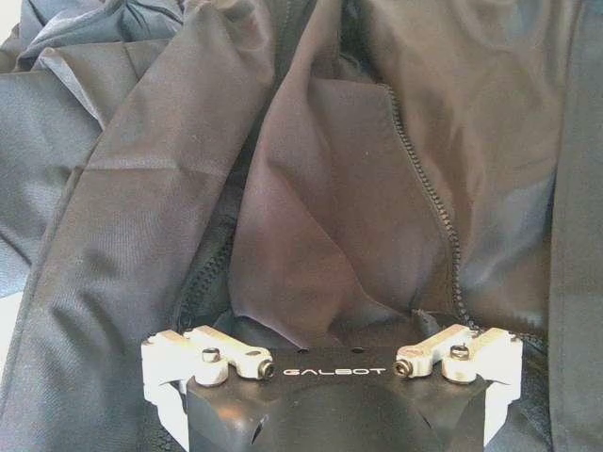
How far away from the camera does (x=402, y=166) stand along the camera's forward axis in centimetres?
22.0

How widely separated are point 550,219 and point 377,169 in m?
0.096

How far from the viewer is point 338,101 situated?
220mm

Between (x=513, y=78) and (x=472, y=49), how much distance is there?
31 millimetres

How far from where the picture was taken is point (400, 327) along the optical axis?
19.3 centimetres

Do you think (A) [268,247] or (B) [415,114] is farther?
(B) [415,114]

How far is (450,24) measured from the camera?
9.23 inches

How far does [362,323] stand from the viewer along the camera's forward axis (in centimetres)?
19.0

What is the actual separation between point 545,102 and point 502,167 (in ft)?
0.159

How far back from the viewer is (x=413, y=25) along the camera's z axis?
241 millimetres

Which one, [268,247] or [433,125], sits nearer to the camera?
[268,247]

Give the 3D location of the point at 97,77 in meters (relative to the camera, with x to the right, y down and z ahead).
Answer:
(-0.120, -0.089, 0.213)

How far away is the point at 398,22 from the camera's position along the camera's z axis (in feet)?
0.813

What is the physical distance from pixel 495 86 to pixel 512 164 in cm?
5.3

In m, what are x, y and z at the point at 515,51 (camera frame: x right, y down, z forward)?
(0.128, -0.109, 0.223)

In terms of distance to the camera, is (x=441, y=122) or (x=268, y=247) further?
(x=441, y=122)

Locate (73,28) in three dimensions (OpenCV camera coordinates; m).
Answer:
(-0.151, -0.133, 0.241)

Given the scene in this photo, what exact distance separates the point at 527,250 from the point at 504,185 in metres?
0.036

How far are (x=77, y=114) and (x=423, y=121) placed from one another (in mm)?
205

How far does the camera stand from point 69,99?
0.694 feet

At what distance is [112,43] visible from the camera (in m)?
0.226
